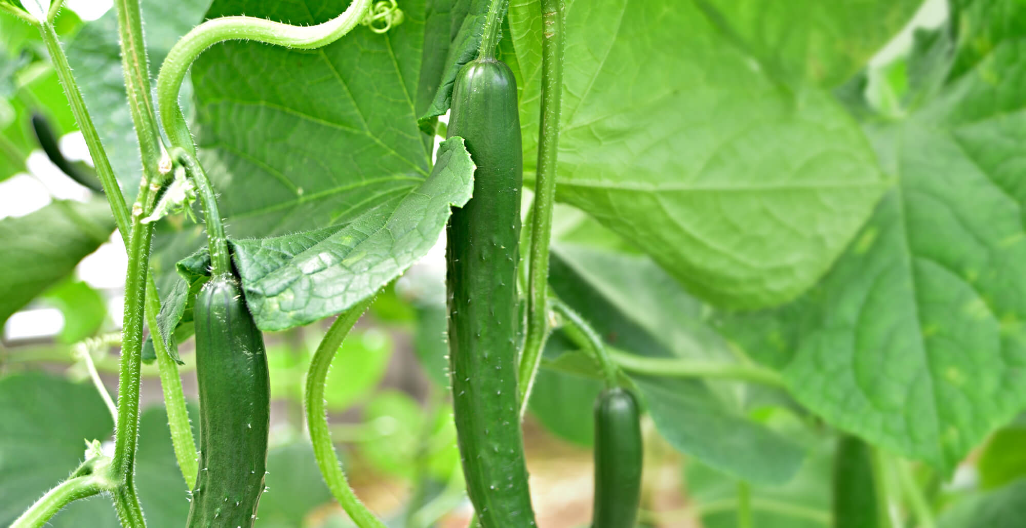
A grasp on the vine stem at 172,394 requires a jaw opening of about 1 centimetre.
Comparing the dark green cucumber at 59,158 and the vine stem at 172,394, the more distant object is the dark green cucumber.
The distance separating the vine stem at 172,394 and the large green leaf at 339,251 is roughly 13 centimetres.
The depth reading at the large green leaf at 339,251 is 43 centimetres.
